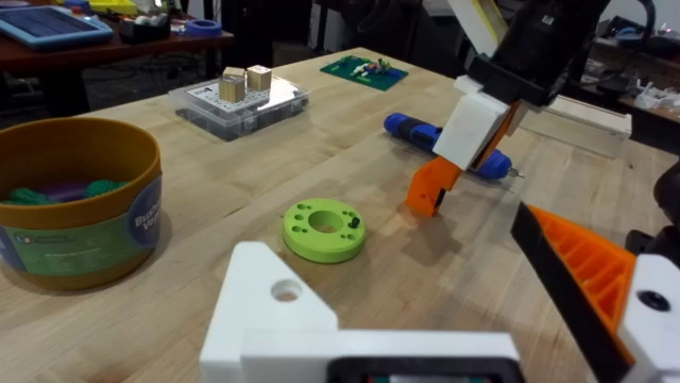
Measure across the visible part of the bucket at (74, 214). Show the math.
True size ≈ 15.7 cm
Edge pixels: (81, 118), (81, 288)
Size in pixels = 288 - 118 = 170 px
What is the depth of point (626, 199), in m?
0.571
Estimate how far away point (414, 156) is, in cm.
59.3
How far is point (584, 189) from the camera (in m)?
0.579
